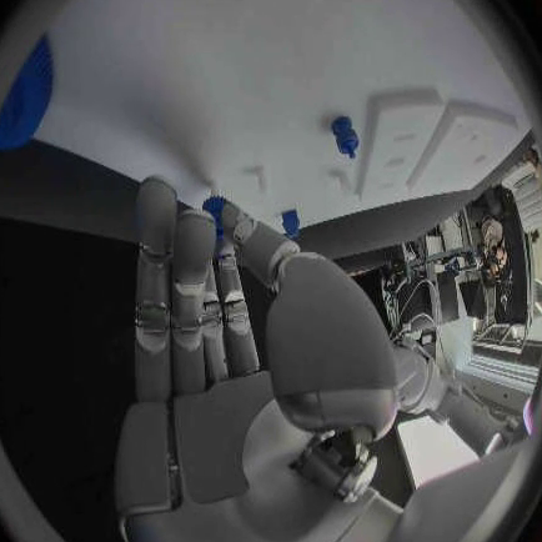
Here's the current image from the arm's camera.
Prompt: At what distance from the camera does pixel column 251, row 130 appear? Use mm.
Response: 88 millimetres

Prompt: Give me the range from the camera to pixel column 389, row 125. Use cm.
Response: 8.0 centimetres

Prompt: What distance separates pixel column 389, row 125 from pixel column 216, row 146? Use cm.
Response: 11.3 centimetres

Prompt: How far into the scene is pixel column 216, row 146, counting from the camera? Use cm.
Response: 9.4 centimetres

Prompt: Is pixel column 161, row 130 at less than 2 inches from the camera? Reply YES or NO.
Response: NO

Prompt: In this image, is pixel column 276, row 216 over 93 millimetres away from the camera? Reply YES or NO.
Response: YES

